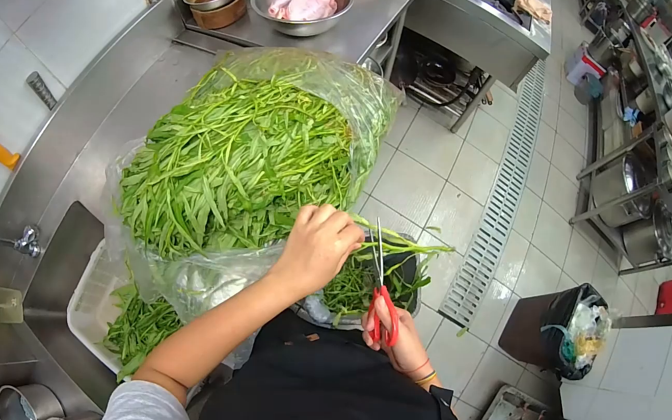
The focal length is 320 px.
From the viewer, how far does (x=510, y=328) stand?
130.9 centimetres

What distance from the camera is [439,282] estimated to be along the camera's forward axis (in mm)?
1403

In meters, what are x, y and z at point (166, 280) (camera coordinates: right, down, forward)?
(-0.318, 0.129, 0.531)

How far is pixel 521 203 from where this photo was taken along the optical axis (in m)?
1.59

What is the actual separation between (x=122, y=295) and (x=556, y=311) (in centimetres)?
157.1

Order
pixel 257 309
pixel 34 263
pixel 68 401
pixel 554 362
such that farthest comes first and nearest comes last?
pixel 554 362 → pixel 34 263 → pixel 68 401 → pixel 257 309

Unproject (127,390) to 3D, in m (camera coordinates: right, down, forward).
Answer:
(-0.221, 0.192, 0.247)

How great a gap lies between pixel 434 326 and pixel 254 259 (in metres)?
1.12

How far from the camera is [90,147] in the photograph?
1.994 ft

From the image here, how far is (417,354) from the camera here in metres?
0.37

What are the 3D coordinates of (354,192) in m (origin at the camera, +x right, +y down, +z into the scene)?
(0.034, -0.033, 0.590)

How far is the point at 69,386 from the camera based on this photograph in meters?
0.45

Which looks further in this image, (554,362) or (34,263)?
(554,362)

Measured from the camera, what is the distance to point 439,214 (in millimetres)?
1526

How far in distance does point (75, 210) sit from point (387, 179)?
129.7 cm

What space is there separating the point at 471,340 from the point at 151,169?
1478mm

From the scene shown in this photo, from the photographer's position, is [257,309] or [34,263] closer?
[257,309]

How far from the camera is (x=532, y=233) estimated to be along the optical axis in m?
1.55

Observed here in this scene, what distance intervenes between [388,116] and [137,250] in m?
0.56

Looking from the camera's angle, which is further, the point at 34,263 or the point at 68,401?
the point at 34,263

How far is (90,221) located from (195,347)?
58.2 cm

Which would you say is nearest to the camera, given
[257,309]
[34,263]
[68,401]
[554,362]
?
[257,309]

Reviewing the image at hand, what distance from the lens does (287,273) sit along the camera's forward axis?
36.4 centimetres
